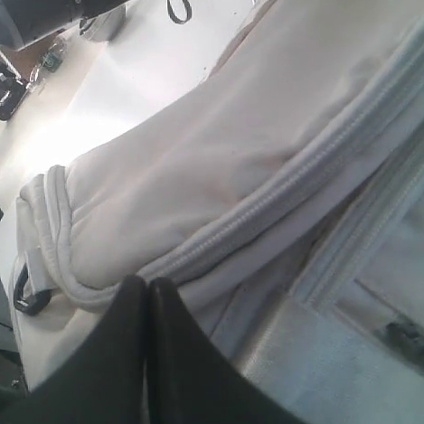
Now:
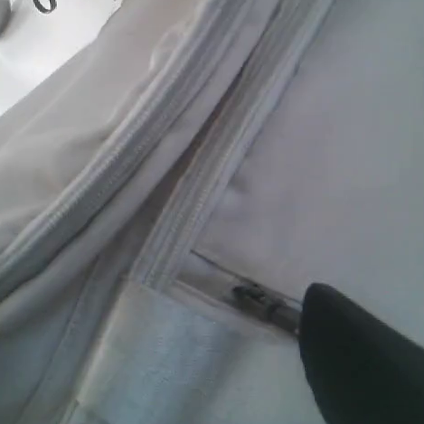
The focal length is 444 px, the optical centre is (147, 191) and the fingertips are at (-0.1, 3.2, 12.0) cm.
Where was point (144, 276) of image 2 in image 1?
[305, 296]
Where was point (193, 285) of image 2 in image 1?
[348, 313]
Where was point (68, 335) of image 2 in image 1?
[213, 342]
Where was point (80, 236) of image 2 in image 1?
[247, 247]
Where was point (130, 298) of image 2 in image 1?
[287, 316]
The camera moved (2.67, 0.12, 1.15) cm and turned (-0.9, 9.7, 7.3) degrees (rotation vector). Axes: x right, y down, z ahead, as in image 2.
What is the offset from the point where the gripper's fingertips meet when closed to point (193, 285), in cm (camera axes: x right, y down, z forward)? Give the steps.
Match in image 1: (348, 313)
Lens distortion: small
With the camera's turn undone = (348, 313) rotated by (0.9, -9.7, -7.3) degrees = (275, 278)
Parallax in x = 275 - 193 = 82 px
Pixels from centre = 275 - 147 = 128 px
Depth = (focal length × move right - pixels from centre × move ahead) / parallax = (444 × 2.67 - 128 × 1.15) / 82 = (1185.48 - 147.2) / 82 = 1038.28 / 82 = 12.7 cm
Right of the camera = (x - centre x) × depth / focal length = (193 - 147) × 12.7 / 444 = 1.3 cm
Down from the camera = (y - centre y) × depth / focal length = (285 - 191) × 12.7 / 444 = 2.7 cm
From the fingertips = (right, down, depth) - fingertips = (1.3, 2.7, 12.7) - (-0.1, 3.2, 12.0) = (1.4, -0.5, 0.7) cm
Between the fingers? maybe
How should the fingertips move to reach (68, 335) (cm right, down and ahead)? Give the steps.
Match in image 1: (213, 342)
Lens distortion: small
With the camera's turn undone = (213, 342) rotated by (0.9, -9.7, -7.3) degrees = (155, 328)
Parallax in x = 155 - 68 = 87 px
Pixels from centre = 155 - 147 = 8 px
Depth = (focal length × move right - pixels from centre × move ahead) / parallax = (444 × 2.67 - 8 × 1.15) / 87 = (1185.48 - 9.2) / 87 = 1176.28 / 87 = 13.5 cm
Right of the camera = (x - centre x) × depth / focal length = (68 - 147) × 13.5 / 444 = -2.4 cm
Down from the camera = (y - centre y) × depth / focal length = (335 - 191) × 13.5 / 444 = 4.4 cm
From the fingertips = (right, down, depth) - fingertips = (-2.4, 4.4, 13.5) - (-0.1, 3.2, 12.0) = (-2.3, 1.2, 1.5) cm
Between the fingers? maybe
